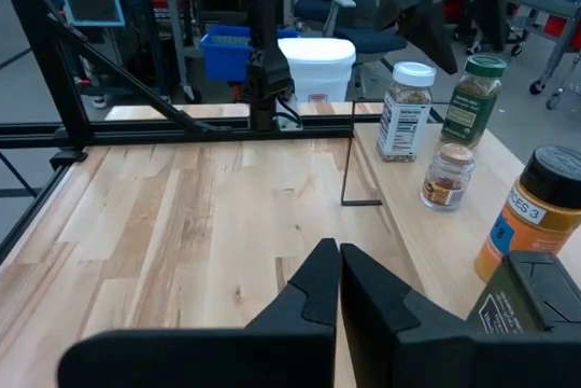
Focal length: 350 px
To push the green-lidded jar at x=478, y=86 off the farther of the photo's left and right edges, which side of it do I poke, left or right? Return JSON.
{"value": "right"}

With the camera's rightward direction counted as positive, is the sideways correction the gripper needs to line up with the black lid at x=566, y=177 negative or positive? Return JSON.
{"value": "positive"}

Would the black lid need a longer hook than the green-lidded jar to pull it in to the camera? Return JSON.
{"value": "no"}

